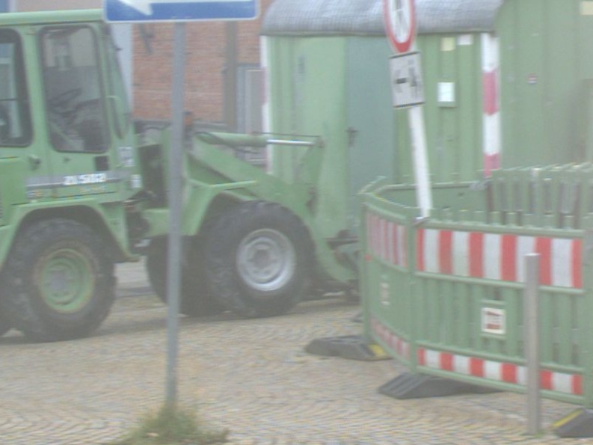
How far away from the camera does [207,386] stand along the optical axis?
53.2 feet

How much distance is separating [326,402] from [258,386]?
36.4 inches

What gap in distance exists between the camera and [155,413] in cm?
1506

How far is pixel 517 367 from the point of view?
46.3ft

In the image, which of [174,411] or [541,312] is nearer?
[541,312]

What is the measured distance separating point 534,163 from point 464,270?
5.81m

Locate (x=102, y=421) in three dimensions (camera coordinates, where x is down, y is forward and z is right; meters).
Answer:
(1.13, 14.76, -1.11)

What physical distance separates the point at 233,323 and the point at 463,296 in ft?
23.2

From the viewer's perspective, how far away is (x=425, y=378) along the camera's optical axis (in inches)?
642

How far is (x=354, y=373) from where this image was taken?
54.8 feet

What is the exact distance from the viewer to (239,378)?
54.5ft

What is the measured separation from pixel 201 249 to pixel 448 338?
20.5ft

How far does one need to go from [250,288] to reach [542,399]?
24.4 ft

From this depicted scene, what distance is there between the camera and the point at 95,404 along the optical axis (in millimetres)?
15712

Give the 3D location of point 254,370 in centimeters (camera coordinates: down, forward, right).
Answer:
(97, 1701, -27)

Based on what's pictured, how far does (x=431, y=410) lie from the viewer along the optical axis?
48.3ft

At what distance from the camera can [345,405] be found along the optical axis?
14998mm

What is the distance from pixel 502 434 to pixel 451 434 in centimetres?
31

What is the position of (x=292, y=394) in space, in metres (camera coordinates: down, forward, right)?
(1.05, 15.67, -0.02)
